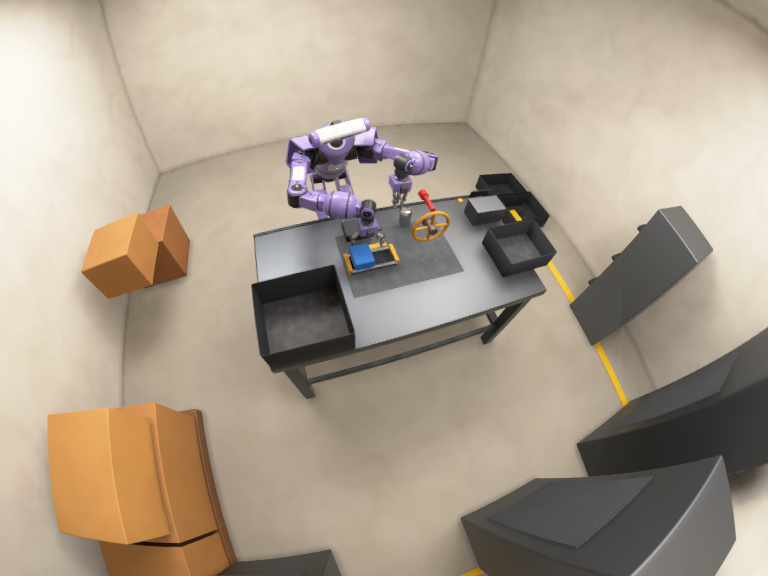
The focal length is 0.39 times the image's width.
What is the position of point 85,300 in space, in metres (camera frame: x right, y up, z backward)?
(-2.262, -0.095, -1.500)

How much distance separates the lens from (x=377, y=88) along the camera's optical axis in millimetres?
3335

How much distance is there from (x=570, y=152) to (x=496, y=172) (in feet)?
3.462

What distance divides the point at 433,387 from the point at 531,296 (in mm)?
934

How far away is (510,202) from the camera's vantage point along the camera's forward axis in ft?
10.005

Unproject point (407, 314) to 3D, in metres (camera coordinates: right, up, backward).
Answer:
(0.110, -0.123, -1.406)

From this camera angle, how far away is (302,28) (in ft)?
7.787

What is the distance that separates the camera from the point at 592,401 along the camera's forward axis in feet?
6.501

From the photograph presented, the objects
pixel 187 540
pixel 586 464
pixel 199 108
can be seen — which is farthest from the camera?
pixel 199 108

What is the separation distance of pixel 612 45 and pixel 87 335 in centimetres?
492.7

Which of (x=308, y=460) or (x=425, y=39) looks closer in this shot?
(x=308, y=460)

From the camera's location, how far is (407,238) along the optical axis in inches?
65.11

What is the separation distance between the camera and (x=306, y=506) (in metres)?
1.517

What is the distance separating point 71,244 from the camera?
138.1 centimetres

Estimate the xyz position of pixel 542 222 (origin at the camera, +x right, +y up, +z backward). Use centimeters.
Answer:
(170.7, 70.5, -290.8)

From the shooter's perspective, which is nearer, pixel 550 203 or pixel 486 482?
pixel 486 482

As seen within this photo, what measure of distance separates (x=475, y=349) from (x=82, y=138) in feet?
12.413

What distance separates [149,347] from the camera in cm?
194.3

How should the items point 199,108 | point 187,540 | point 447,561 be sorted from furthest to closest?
point 199,108 > point 447,561 > point 187,540

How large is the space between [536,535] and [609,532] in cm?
35.6

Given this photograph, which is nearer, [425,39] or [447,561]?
[447,561]

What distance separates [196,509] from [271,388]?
988 millimetres

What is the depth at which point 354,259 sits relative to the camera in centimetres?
143.6
